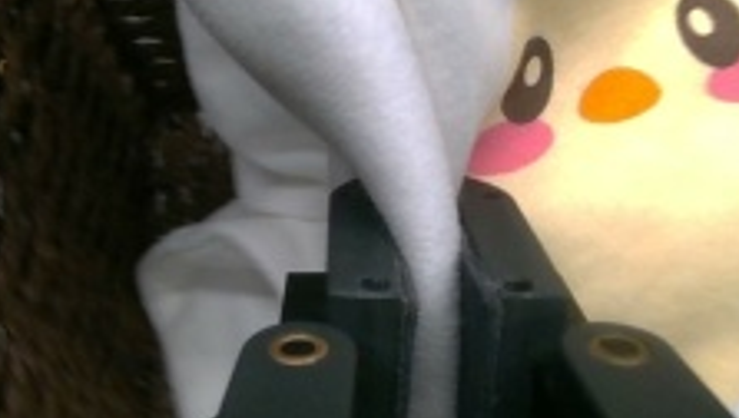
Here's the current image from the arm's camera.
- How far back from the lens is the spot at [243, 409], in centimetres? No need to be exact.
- 6 cm
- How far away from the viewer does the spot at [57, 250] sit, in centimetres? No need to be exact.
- 14 cm
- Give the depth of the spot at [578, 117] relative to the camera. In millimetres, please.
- 98 mm
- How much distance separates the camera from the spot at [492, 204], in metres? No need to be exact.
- 0.10 m
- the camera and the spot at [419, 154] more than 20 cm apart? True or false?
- false
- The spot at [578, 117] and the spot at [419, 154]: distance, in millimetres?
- 27 mm
